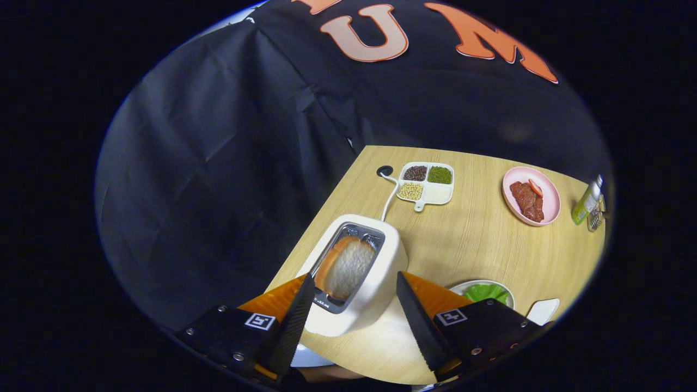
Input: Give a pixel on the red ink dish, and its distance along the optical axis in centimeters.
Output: I'd need a view that shows the red ink dish, and this one doesn't.
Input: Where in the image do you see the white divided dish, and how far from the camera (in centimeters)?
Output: (x=444, y=194), 42.5 cm
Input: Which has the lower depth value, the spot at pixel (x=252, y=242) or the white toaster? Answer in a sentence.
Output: I'd say the white toaster.
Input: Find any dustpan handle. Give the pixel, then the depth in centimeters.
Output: I can't spot any dustpan handle.
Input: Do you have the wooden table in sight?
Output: yes
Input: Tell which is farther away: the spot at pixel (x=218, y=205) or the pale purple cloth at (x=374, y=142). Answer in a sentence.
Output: I can't see the pale purple cloth here.
